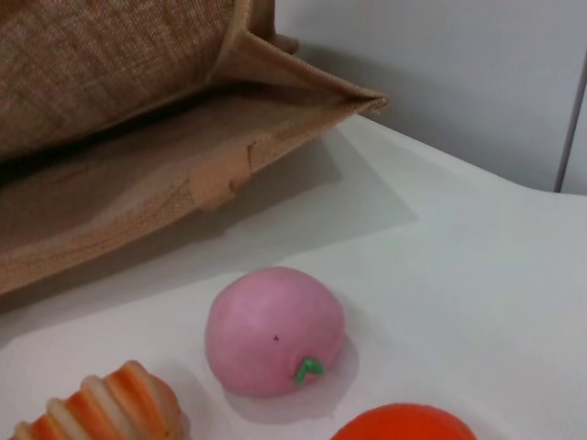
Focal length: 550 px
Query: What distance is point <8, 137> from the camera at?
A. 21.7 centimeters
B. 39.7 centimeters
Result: B. 39.7 centimeters
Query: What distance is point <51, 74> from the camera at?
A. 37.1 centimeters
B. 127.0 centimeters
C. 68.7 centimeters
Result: A. 37.1 centimeters
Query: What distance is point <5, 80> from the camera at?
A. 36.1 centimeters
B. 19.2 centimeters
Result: A. 36.1 centimeters
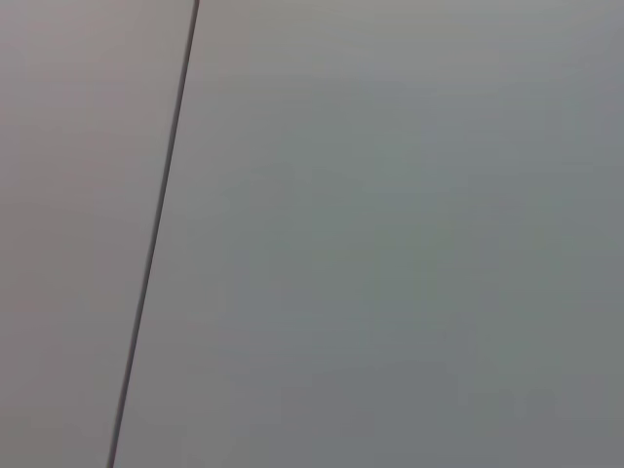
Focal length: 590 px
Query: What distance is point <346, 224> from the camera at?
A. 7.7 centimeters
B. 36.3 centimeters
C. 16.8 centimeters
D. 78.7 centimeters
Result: B. 36.3 centimeters
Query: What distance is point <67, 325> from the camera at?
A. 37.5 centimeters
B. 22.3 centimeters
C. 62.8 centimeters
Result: A. 37.5 centimeters
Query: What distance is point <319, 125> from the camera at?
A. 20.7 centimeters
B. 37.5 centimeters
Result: B. 37.5 centimeters
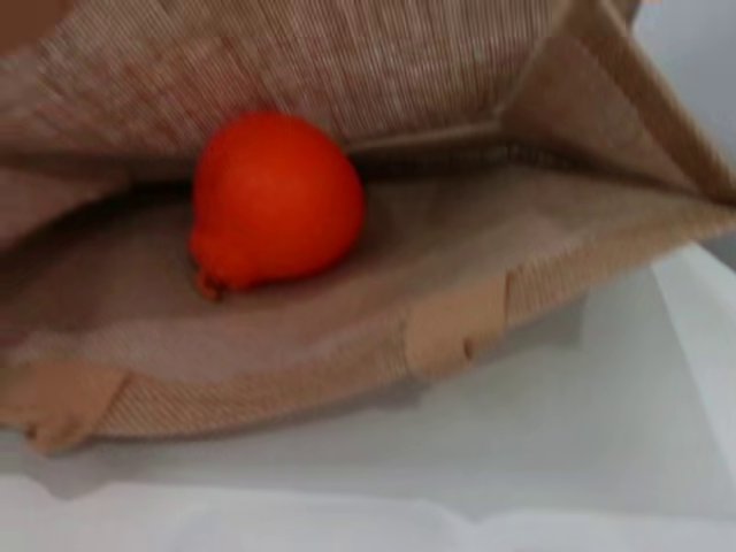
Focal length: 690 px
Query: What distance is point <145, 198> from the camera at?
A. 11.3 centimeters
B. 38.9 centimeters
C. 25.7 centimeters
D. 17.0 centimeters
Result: B. 38.9 centimeters
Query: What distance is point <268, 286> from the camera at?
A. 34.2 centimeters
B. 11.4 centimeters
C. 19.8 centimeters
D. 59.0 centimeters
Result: A. 34.2 centimeters
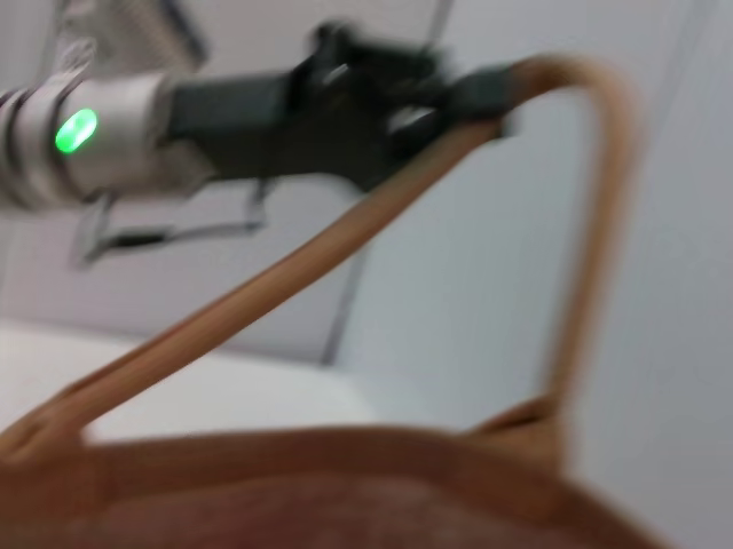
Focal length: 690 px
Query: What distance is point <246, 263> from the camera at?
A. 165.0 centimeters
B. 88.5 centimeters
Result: B. 88.5 centimeters
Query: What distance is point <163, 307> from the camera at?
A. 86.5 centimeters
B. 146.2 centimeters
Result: A. 86.5 centimeters
